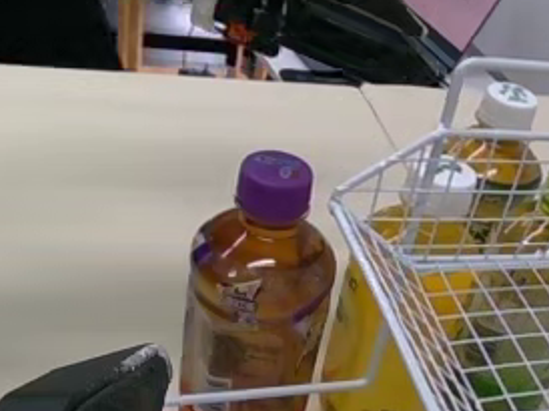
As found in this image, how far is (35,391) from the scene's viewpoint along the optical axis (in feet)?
0.257

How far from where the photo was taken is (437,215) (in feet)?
1.018

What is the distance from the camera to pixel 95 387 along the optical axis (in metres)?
0.080

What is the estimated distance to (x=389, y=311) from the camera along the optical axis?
0.690 ft

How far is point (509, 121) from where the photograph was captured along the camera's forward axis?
0.388 meters

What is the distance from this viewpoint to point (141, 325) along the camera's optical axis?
0.437 m

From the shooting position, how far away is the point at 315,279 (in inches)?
12.59

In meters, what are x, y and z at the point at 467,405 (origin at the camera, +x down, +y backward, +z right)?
(0.055, -0.208, 0.053)

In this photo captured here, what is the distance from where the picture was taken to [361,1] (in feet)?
1.265

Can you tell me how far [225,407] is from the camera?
34.1 centimetres
